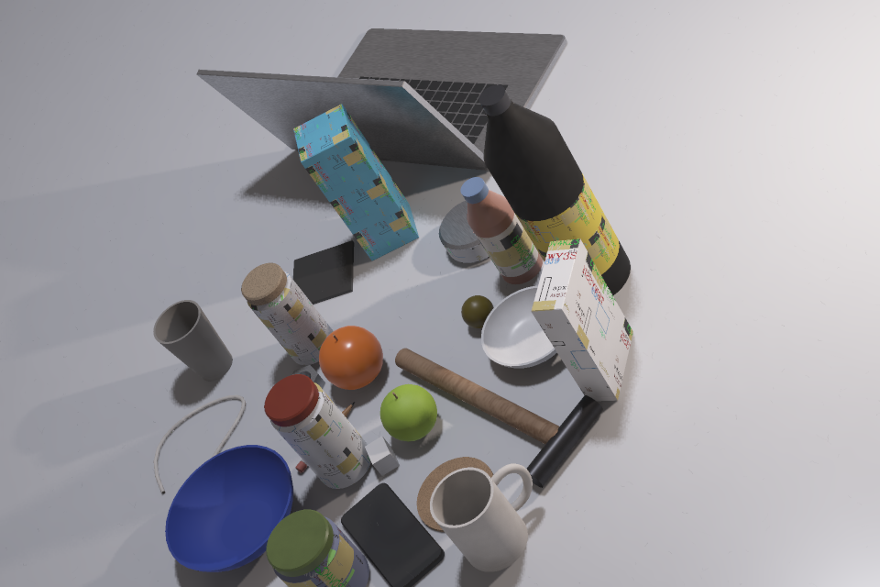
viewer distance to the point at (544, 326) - 169 centimetres
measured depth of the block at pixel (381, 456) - 184 centimetres
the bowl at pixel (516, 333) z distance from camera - 190 centimetres
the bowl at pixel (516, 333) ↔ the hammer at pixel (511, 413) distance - 13 centimetres
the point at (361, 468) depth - 185 centimetres
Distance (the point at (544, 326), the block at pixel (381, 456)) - 28 centimetres
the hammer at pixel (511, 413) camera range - 179 centimetres
